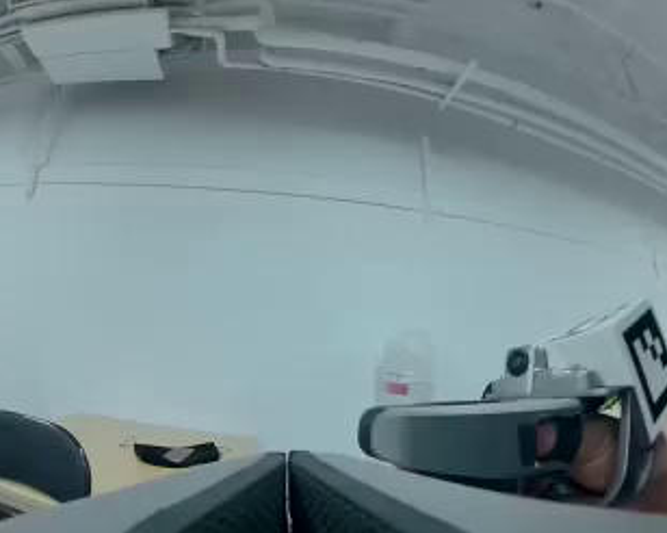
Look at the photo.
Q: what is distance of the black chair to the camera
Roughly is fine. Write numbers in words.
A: fifty-four centimetres
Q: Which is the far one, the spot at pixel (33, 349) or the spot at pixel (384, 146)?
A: the spot at pixel (384, 146)
